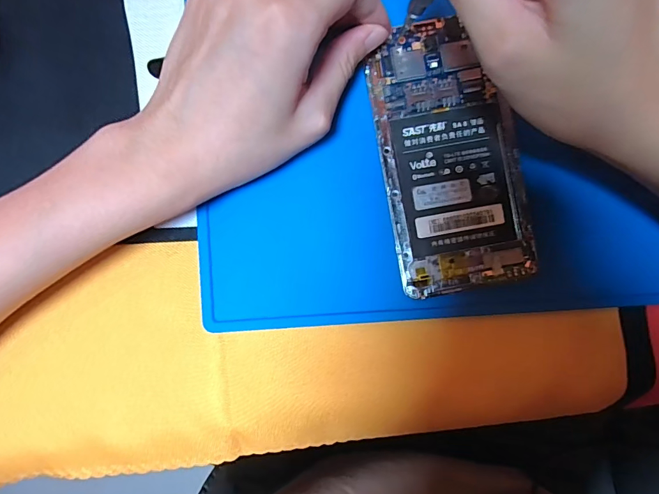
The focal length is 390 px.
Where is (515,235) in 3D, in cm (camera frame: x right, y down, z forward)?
(9.7, -0.6, 19.2)

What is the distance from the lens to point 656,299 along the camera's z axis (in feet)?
0.612

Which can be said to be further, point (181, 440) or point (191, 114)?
point (181, 440)

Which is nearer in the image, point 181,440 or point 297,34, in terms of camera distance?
point 297,34

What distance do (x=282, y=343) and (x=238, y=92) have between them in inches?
4.81

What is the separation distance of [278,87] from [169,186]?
0.064 meters

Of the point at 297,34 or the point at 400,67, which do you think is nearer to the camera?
the point at 297,34

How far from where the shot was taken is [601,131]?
0.144m

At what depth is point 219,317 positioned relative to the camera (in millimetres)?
210

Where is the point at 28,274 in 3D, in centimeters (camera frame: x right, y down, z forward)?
(-12.4, 1.2, 17.5)

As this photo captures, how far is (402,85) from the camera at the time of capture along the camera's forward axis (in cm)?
20.2

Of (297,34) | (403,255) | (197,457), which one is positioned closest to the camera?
(297,34)

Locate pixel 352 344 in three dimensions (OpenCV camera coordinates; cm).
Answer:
(1.3, 5.2, 20.3)

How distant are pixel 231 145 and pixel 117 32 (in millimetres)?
110

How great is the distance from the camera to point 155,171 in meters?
0.175

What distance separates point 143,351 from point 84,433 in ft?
0.179

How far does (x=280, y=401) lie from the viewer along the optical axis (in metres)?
0.204

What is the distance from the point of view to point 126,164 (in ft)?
0.576

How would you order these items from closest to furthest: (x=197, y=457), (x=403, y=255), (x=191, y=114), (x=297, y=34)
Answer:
(x=297, y=34) < (x=191, y=114) < (x=403, y=255) < (x=197, y=457)

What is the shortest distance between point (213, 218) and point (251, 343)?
6.9 cm

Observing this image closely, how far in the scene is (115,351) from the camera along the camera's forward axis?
0.707 ft

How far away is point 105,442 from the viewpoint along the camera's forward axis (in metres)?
0.216

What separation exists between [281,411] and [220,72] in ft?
0.534
